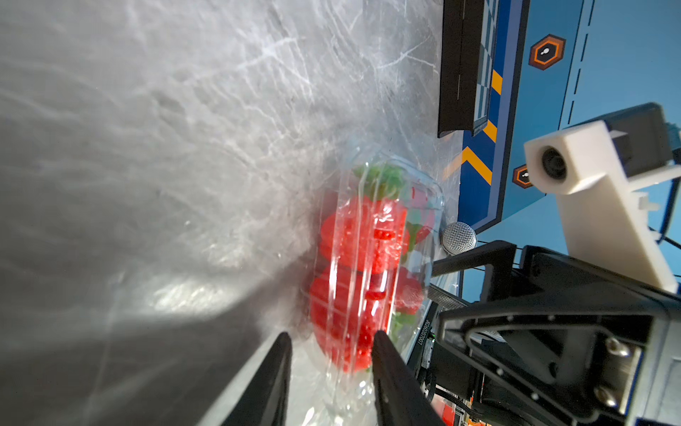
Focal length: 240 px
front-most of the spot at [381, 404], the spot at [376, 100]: spot at [381, 404]
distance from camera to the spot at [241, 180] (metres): 0.081
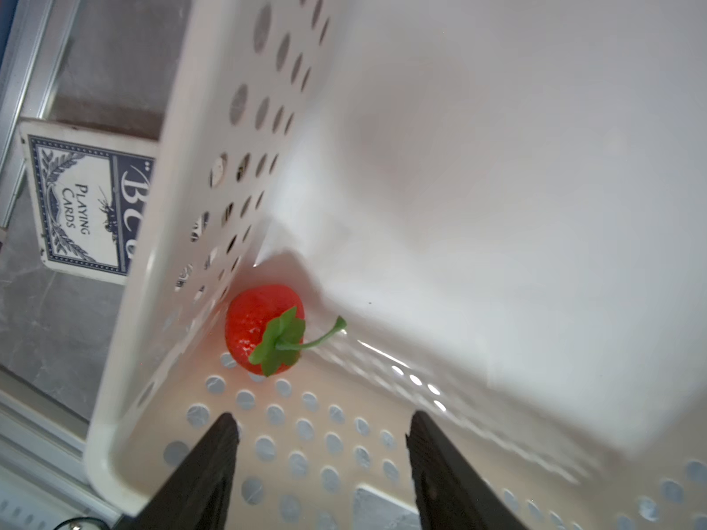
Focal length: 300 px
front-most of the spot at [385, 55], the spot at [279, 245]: spot at [385, 55]
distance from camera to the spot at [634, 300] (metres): 0.153
